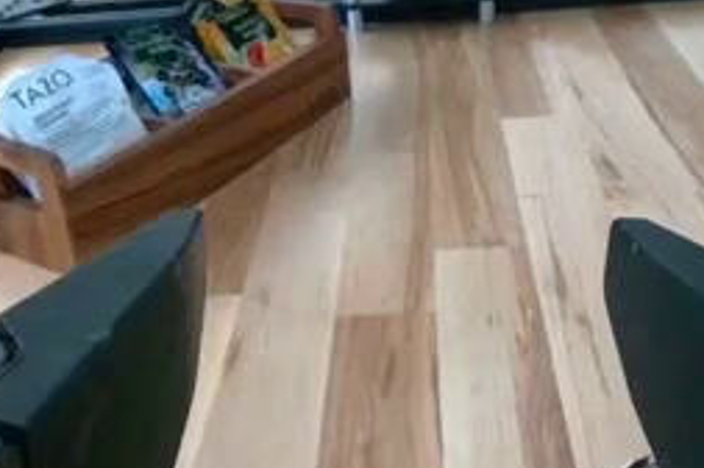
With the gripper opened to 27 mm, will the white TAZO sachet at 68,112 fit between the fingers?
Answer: No.
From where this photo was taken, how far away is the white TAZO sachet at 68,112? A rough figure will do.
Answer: 457 mm.
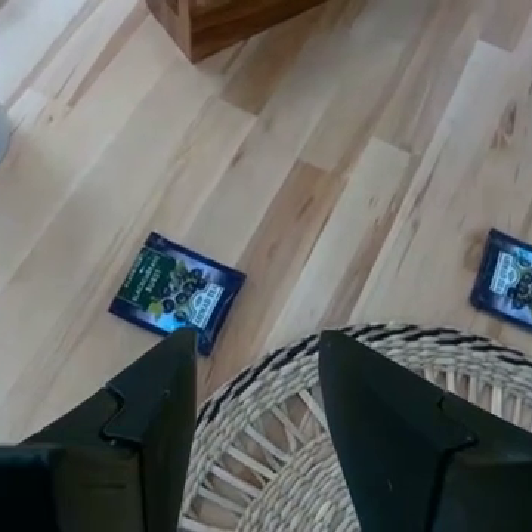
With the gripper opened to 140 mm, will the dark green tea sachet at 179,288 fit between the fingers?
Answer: Yes.
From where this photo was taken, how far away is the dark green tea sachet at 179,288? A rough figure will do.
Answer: 337 mm.
